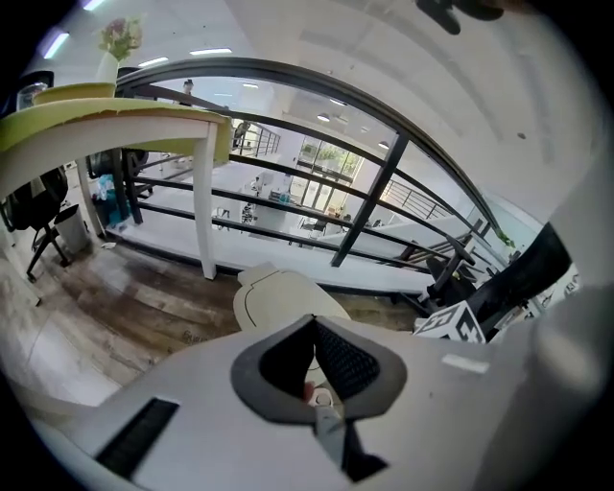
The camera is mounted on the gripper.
Query: I want to know how far pixel x=442, y=264 is from the camera.
Result: I'd say 0.710 m.
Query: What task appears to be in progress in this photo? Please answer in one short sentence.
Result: The gripper appears to be held over a pale surface, but the exact task is unclear.
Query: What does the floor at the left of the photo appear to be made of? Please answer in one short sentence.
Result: The floor appears to be made of wood or a wood-look material.
Query: Give the depth of pixel x=311, y=292 relative to the camera.
Result: Around 0.375 m.
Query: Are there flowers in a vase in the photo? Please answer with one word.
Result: Yes
Query: I'd like the distance from the camera to the dark railing at pixel x=365, y=206.
Result: 0.709 m from the camera.
